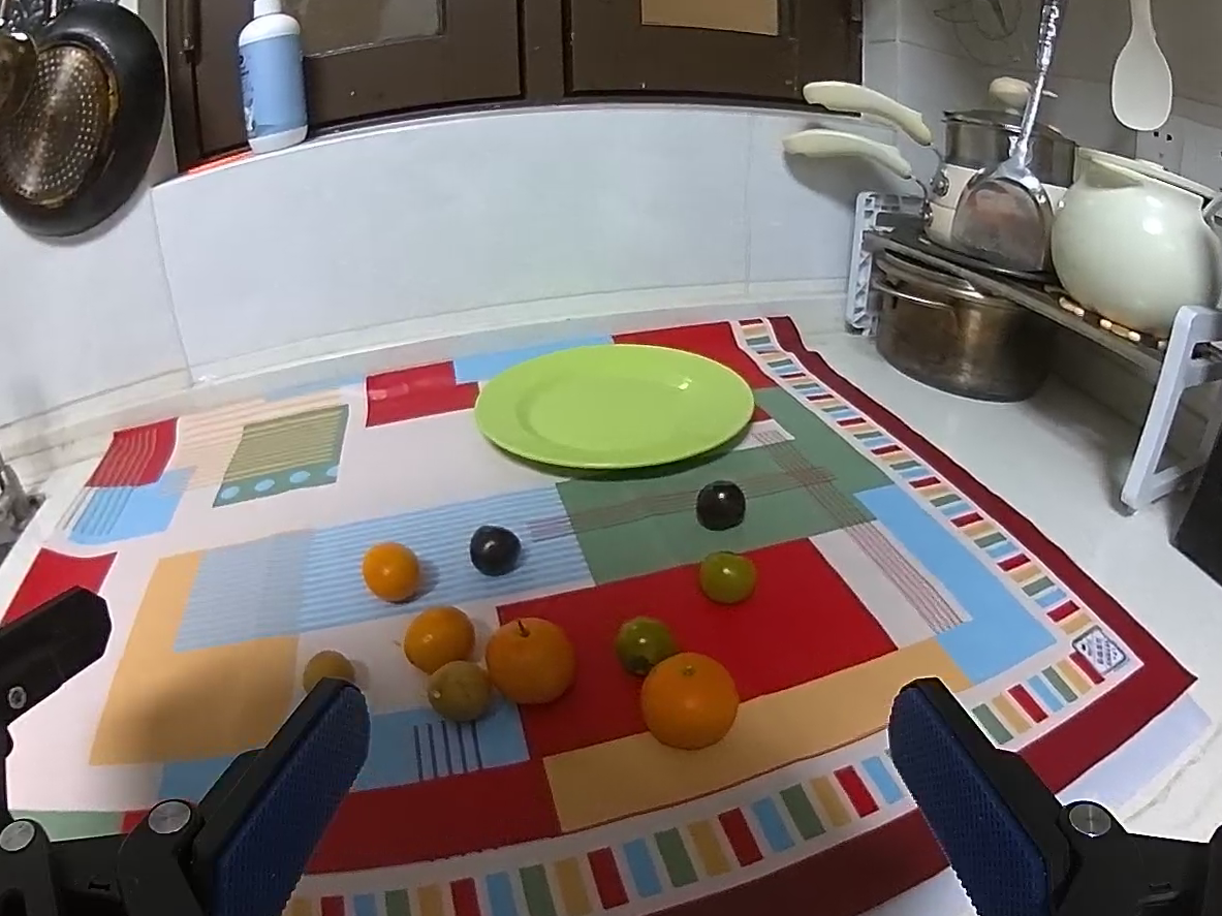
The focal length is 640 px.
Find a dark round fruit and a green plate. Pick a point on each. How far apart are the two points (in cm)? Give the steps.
Dark round fruit: pixel (720, 506), depth ≈ 37.3 cm
Green plate: pixel (611, 409), depth ≈ 50.9 cm
Gap in the image plane ≈ 10.2 cm
Depth gap = 50.9 - 37.3 = 13.6 cm
Total distance = √(gap in the image plane² + depth gap²) = √(10.2² + 13.6²) = 17.0 cm
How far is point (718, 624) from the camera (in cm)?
31.7
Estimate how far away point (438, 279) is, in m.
0.553
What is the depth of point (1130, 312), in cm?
34.5
